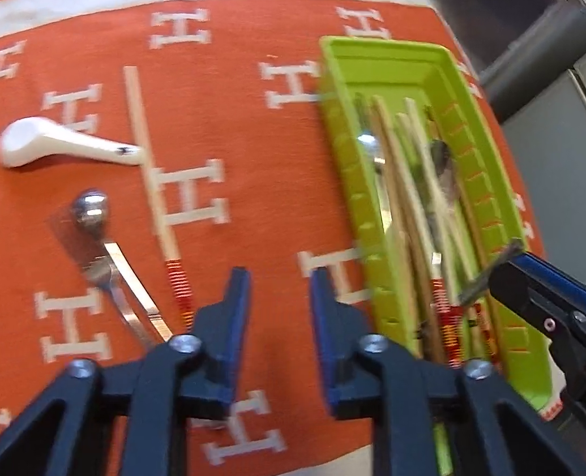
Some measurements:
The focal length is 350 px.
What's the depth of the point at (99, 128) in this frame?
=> 20.7 cm.
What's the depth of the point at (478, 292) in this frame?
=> 20.9 cm.
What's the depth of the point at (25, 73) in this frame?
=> 19.8 cm.
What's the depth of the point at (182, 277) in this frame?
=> 20.1 cm.
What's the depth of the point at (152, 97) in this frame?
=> 22.0 cm.
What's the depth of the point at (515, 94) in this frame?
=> 58.7 cm.
